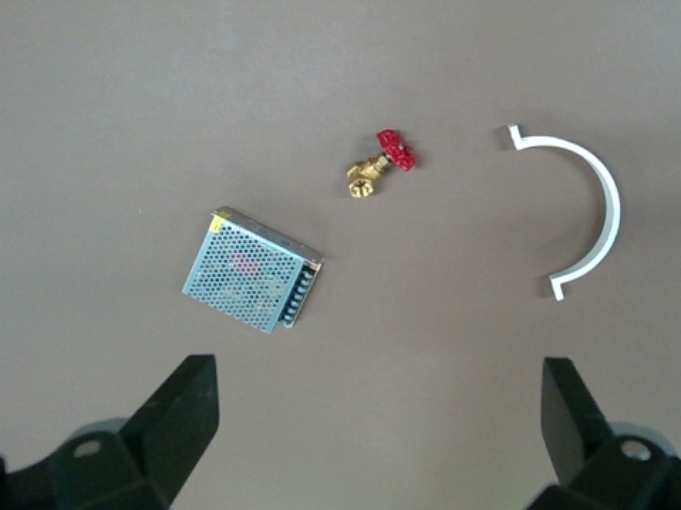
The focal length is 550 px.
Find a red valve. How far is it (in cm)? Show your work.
Location: (395, 148)
Edges: (383, 131), (410, 168)
Size in the image = sqrt((410 - 383)**2 + (168 - 131)**2) = 46 px
Physical size ~ 4.7 cm
Distance = focal length * physical size / size in the image = 550 * 4.7 / 46 = 56.2 cm
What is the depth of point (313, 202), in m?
0.623
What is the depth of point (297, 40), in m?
0.597
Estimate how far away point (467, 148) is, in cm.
60.6
